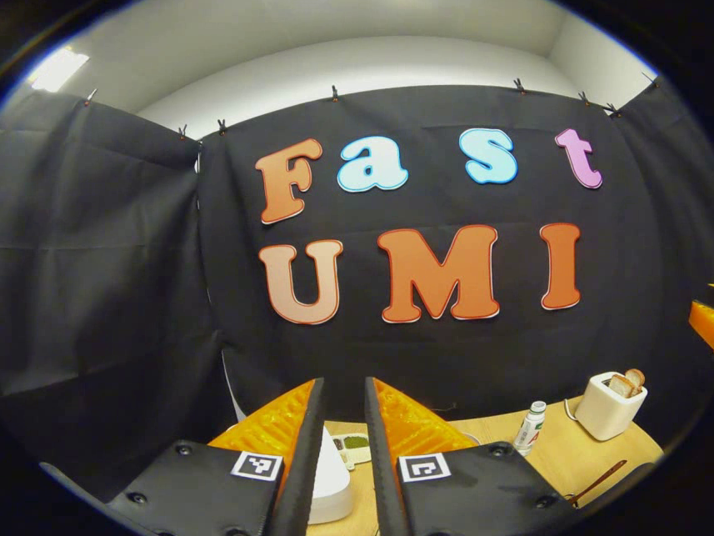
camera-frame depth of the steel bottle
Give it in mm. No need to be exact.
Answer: steel bottle not visible
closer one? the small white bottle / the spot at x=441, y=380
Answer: small white bottle
